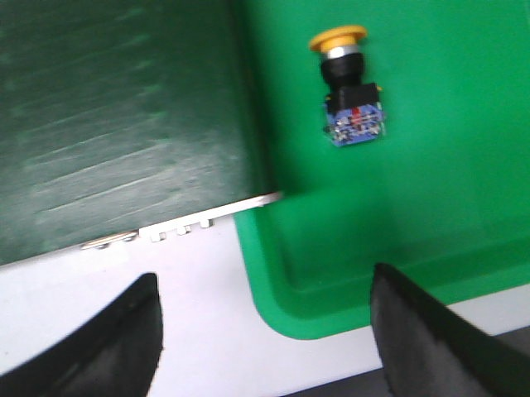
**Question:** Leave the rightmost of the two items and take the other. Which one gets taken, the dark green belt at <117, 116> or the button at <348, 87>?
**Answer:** The dark green belt

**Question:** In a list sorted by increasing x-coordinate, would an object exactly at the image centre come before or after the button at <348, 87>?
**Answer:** Before

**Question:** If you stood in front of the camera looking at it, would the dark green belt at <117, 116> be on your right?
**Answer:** Yes

